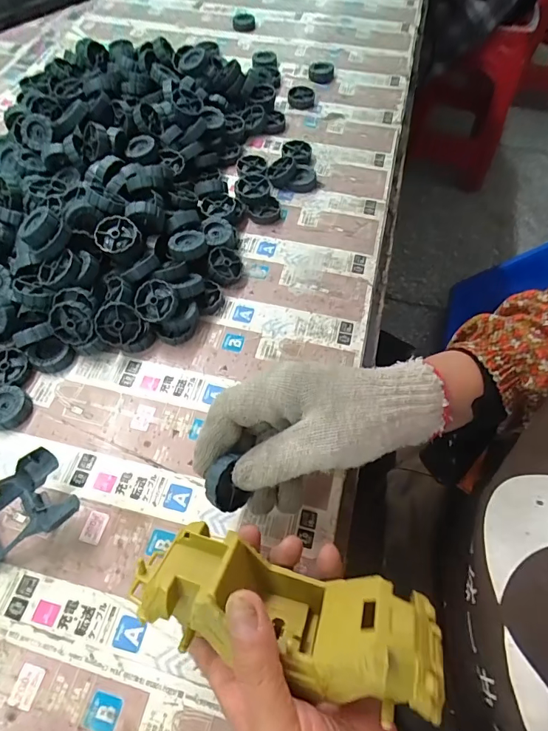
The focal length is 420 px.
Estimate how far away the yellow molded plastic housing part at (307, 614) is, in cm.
23.4
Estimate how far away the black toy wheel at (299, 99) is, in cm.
55.6
